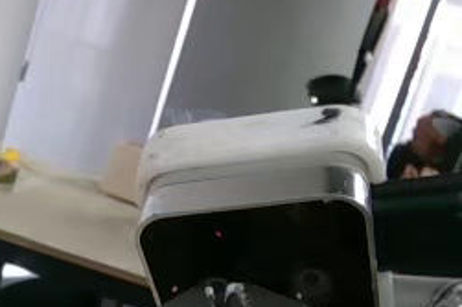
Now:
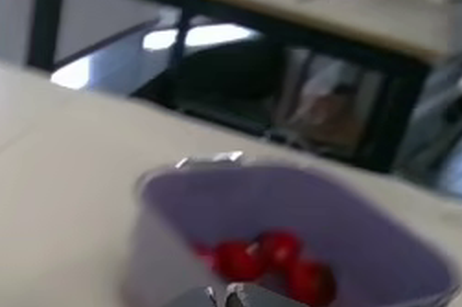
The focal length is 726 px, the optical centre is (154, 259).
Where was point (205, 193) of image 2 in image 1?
out of view
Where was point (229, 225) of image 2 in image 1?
out of view
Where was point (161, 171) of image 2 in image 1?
out of view
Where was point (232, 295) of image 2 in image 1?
on the gripper
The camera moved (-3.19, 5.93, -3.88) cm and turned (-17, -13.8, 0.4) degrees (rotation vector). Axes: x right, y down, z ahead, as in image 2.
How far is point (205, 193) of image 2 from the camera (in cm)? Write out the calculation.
In image 1: out of view, so can't triangulate
Estimated depth ≈ 43.1 cm
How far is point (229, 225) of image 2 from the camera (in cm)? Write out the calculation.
In image 1: out of view, so can't triangulate
Estimated depth ≈ 45.0 cm
